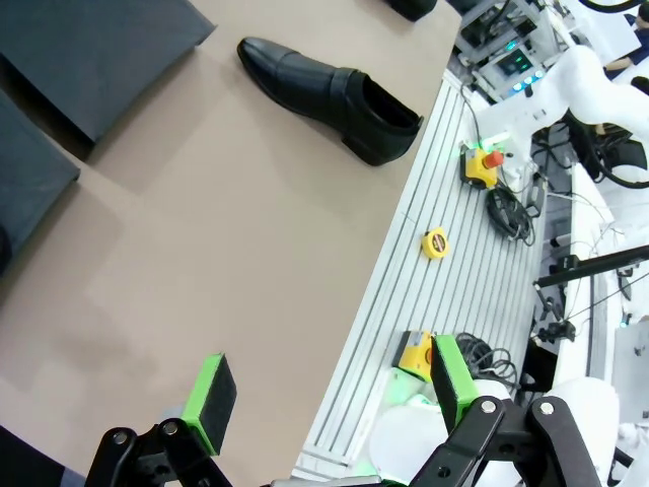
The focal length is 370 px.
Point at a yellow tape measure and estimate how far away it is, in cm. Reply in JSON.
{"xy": [436, 245], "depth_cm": 73.2}
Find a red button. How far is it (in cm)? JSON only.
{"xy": [497, 158], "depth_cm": 78.3}
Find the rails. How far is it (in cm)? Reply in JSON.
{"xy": [406, 305], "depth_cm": 68.8}
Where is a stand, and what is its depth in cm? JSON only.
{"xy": [92, 46], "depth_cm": 28.4}
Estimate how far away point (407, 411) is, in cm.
58.0
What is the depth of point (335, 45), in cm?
55.4
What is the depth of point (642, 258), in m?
0.516
